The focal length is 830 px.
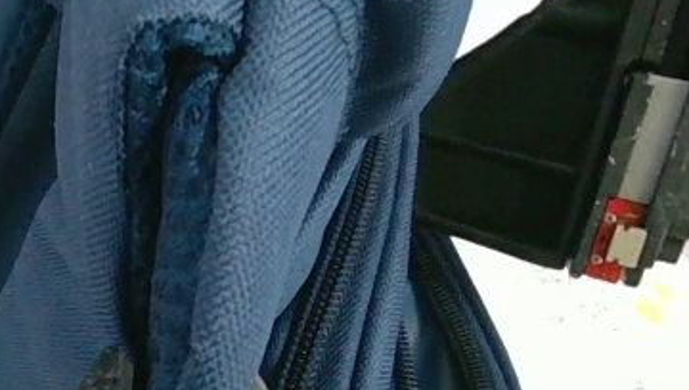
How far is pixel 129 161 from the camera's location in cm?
10.0

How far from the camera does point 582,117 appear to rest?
0.221 metres

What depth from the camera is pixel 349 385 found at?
0.154 metres

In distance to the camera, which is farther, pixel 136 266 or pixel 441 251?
pixel 441 251

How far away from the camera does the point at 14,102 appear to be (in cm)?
16.1

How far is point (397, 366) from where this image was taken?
17.3 cm

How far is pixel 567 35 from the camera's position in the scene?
21.9cm

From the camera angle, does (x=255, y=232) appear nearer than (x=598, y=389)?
Yes

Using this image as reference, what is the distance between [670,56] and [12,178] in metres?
0.154

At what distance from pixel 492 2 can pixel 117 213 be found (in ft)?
2.934

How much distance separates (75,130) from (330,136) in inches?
1.32

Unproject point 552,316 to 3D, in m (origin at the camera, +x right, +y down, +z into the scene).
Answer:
(0.179, 0.109, 0.767)

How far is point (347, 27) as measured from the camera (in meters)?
0.105

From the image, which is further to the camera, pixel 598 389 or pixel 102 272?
pixel 598 389

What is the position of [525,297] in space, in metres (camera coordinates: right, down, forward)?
(0.156, 0.093, 0.769)

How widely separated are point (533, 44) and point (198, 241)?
0.148 m

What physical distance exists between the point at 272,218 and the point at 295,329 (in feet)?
0.174

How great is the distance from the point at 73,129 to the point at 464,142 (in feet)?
0.458

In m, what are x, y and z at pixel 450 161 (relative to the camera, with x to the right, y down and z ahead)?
(0.027, -0.009, 0.233)

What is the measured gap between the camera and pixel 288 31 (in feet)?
0.328

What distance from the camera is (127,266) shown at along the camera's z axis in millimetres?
103

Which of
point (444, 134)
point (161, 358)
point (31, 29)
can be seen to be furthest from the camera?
point (444, 134)

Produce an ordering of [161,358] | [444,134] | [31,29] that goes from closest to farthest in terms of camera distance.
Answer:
[161,358] → [31,29] → [444,134]
